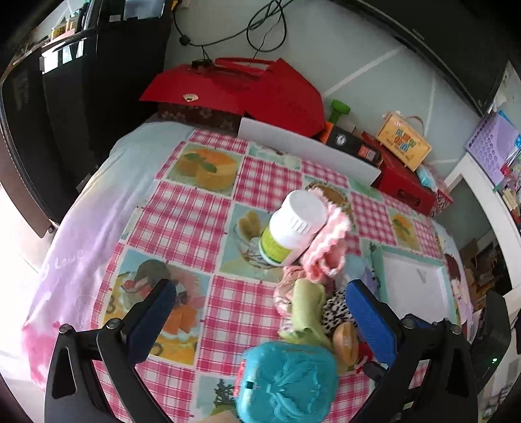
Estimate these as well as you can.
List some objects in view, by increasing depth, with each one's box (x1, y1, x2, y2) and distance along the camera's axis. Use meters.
1. light green cloth: [279, 279, 332, 350]; 0.196 m
2. white bottle: [259, 190, 327, 266]; 0.205 m
3. red gift bag: [140, 58, 325, 137]; 0.374 m
4. black box: [319, 124, 381, 167]; 0.428 m
5. red box: [362, 132, 436, 215]; 0.520 m
6. yellow box: [375, 112, 432, 171]; 0.522 m

